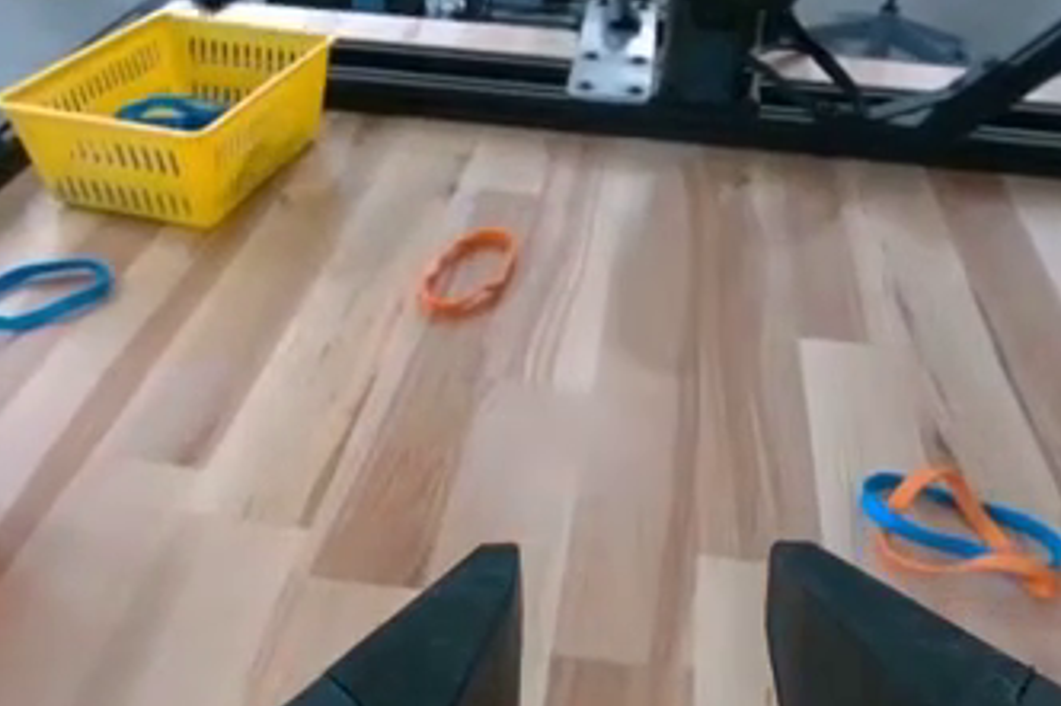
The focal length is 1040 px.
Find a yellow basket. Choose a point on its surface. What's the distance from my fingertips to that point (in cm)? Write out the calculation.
Where the fingertips would meet: pixel (658, 595), depth ≈ 11.0 cm
Yellow basket: pixel (126, 167), depth ≈ 49.2 cm
Ahead = object depth − fingertip depth = 49.2 − 11.0 = 38.2 cm
Right of the fingertips ≈ -21.8 cm
Down from the fingertips ≈ -13.7 cm
Straight-line distance = √(ahead² + right² + down²) = √(38.2² + (-21.8)² + (-13.7)²) = 46.1 cm
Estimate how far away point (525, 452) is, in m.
0.391
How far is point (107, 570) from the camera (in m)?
0.334
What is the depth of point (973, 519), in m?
0.367
